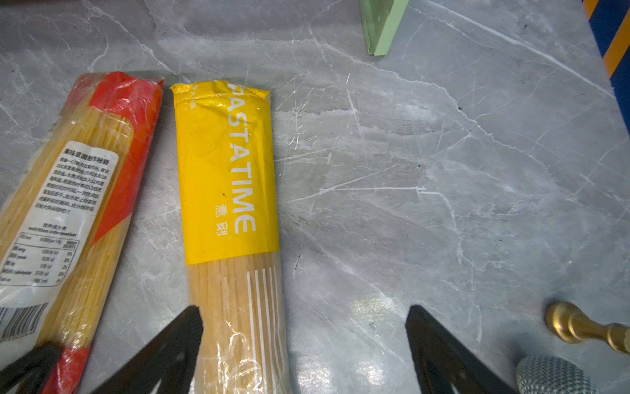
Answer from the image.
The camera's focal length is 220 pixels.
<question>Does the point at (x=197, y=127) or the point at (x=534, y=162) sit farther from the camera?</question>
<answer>Of the point at (x=197, y=127) and the point at (x=534, y=162), the more distant from the viewpoint is the point at (x=534, y=162).</answer>
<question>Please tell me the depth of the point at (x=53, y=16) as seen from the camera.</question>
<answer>The camera is separated from the point at (x=53, y=16) by 23.9 centimetres.</answer>
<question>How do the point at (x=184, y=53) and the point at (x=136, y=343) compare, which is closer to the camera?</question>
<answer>Comparing the point at (x=184, y=53) with the point at (x=136, y=343), the nearer to the camera is the point at (x=136, y=343).</answer>
